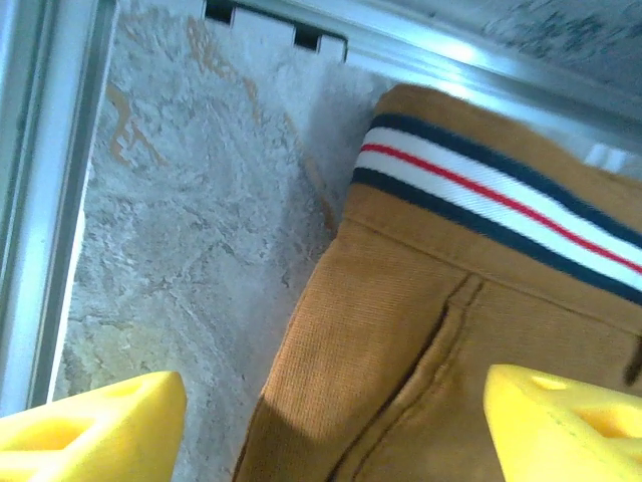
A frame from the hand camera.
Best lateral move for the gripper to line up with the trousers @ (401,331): right.
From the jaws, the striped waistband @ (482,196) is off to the right as seen in the photo.
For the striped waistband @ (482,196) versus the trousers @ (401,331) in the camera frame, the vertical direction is up.
